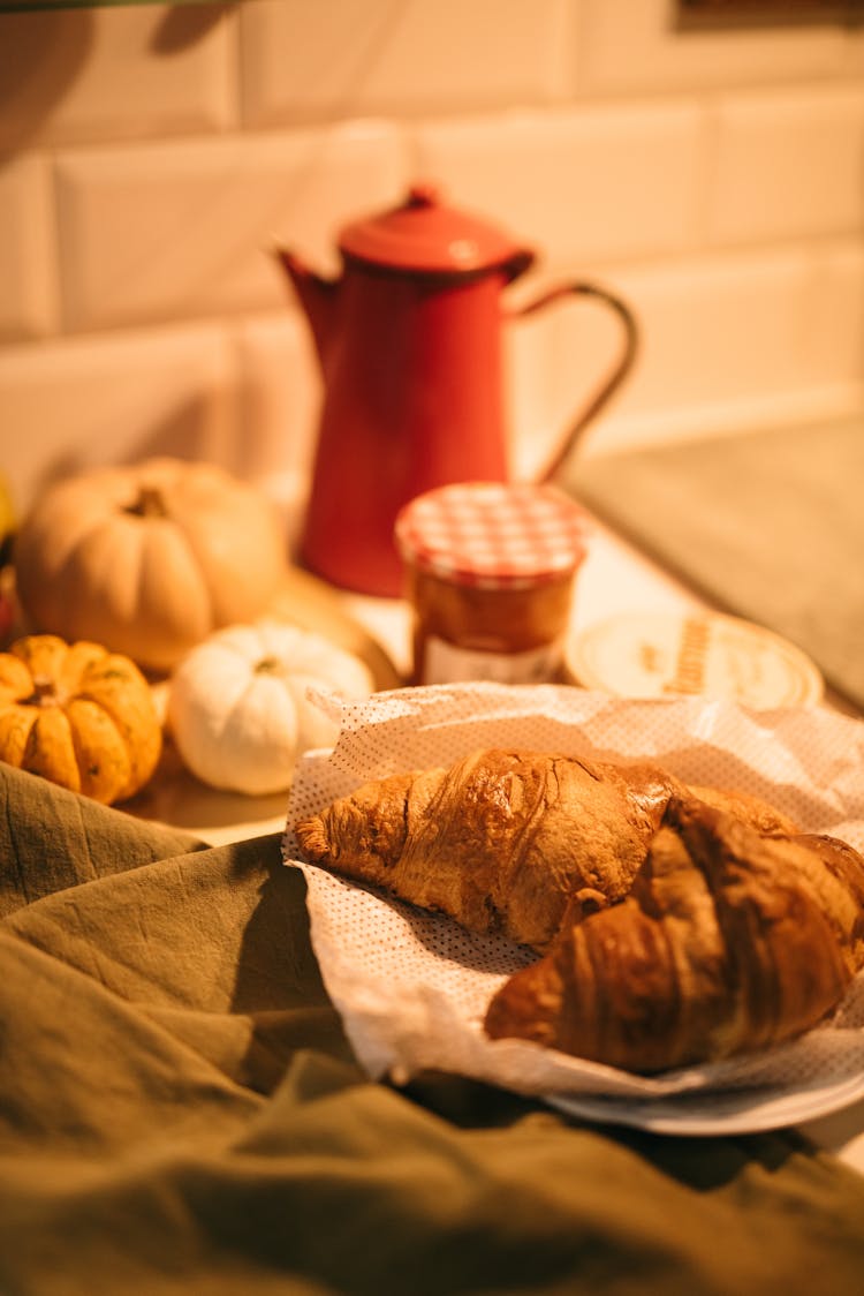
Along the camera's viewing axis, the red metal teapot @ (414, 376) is 100.3 centimeters out.
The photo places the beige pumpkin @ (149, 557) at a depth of 95.4 centimeters.
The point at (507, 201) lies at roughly 114.4 centimeters from the camera.
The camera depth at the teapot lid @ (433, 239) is 98.8 centimeters.
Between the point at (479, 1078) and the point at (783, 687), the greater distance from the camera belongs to the point at (783, 687).
